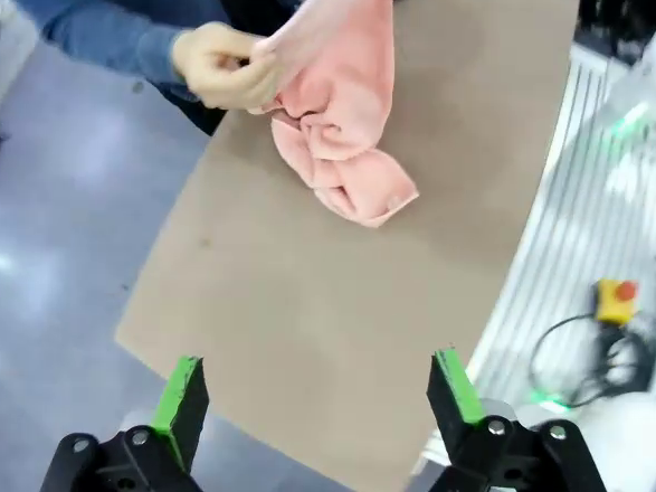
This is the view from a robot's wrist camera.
Prompt: Need depth of the red button at (626, 291) from the camera.
Response: Approximately 60.6 cm.

Prompt: Need depth of the spot at (559, 16) from the camera.
Response: Approximately 71.6 cm.

Prompt: Need depth of the spot at (72, 355) from the camera.
Response: Approximately 169.4 cm.

Prompt: Need depth of the spot at (295, 418) from the camera.
Response: Approximately 62.2 cm.

Prompt: Need depth of the spot at (125, 115) from the camera.
Response: Approximately 194.1 cm.

Prompt: Need depth of the spot at (481, 17) from the camera.
Response: Approximately 74.0 cm.

Prompt: How far away from the viewer does the spot at (298, 470) sit?
Response: About 144.5 cm.

Prompt: distance from camera to the spot at (201, 216)?
Response: 72.8 cm or so.

